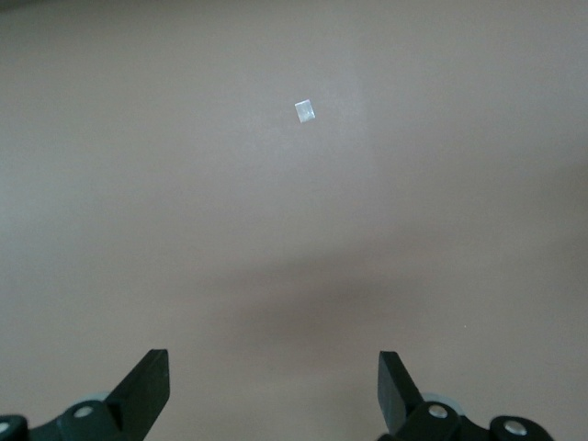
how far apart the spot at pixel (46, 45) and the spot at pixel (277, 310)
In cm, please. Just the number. 55.1
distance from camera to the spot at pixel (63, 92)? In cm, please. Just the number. 55.3
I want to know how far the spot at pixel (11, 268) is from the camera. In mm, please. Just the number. 601
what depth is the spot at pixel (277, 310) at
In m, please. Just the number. 0.600
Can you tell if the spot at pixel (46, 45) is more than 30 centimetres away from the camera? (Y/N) Y
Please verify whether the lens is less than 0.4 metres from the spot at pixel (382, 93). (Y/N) N
